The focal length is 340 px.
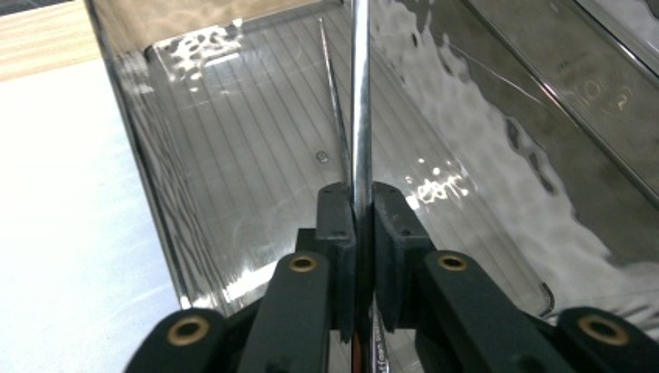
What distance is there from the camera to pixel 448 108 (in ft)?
0.631

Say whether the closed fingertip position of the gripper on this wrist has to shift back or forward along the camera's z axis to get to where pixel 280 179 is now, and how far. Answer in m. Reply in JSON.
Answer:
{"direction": "forward", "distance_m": 0.077}

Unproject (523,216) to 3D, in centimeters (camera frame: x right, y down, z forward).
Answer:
(9.8, 1.5, 17.1)

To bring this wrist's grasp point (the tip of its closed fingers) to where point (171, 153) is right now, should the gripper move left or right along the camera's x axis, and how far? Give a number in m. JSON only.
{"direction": "left", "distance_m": 0.093}

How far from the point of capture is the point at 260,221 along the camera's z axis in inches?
7.07

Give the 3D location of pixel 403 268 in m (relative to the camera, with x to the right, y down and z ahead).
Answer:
(0.017, 0.018, 0.076)

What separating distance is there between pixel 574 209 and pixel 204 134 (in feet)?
0.629

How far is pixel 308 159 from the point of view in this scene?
19.7 cm

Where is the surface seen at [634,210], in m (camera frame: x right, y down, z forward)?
(0.110, 0.009, 0.121)

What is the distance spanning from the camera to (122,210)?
0.587 ft

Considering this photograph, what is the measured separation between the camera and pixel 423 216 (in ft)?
0.612

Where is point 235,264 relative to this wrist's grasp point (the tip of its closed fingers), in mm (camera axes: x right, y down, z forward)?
(-57, 32, 56)

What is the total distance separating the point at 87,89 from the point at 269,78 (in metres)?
0.114

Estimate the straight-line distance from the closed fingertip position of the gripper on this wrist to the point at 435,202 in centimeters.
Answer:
9.2

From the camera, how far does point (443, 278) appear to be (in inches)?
2.54

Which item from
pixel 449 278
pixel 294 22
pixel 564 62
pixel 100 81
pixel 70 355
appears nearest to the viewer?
pixel 449 278

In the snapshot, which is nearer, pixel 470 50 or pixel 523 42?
pixel 470 50

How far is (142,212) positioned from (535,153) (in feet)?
0.646

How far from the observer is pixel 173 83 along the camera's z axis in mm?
215

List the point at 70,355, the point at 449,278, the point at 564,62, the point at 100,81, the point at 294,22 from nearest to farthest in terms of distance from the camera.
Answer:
the point at 449,278
the point at 70,355
the point at 564,62
the point at 100,81
the point at 294,22

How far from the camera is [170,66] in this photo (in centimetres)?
22.0

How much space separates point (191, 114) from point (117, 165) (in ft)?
0.167

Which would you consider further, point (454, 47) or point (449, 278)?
point (454, 47)

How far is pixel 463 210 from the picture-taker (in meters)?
0.190

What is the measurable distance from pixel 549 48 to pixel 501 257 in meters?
0.112

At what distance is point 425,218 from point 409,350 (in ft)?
0.222

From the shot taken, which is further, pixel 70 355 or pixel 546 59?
pixel 546 59
